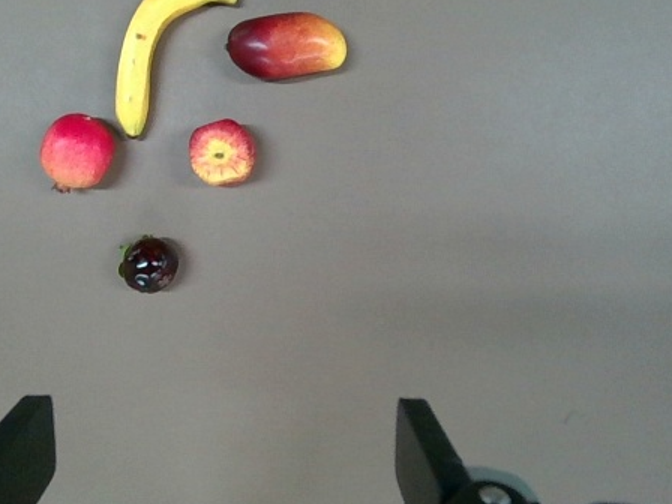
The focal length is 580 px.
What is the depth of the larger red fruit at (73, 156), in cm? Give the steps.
Actual span ≈ 8.7 cm
Edges: (57, 190), (93, 117)
Span in the image = √((93 - 57)² + (190 - 117)²) = 81 px
Depth = focal length · actual span / span in the image = 580 · 8.7 / 81 = 62.3 cm
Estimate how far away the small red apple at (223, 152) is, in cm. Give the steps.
Actual span ≈ 6.7 cm
Edges: (189, 152), (255, 152)
Span in the image = 255 - 189 = 66 px
Depth = focal length · actual span / span in the image = 580 · 6.7 / 66 = 58.9 cm
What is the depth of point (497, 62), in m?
0.620
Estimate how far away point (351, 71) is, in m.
0.632
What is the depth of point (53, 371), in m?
0.689
